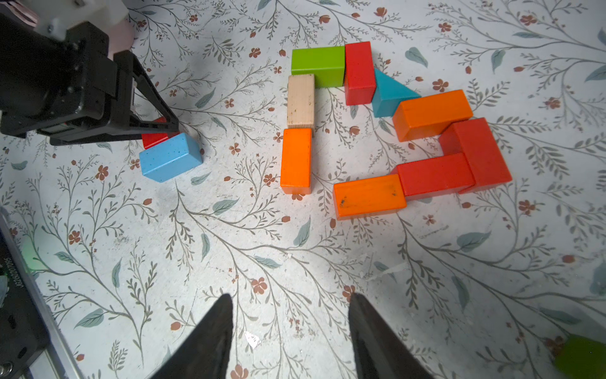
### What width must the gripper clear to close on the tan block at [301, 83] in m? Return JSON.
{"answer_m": 0.029}

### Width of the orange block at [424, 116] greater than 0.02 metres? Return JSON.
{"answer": true}

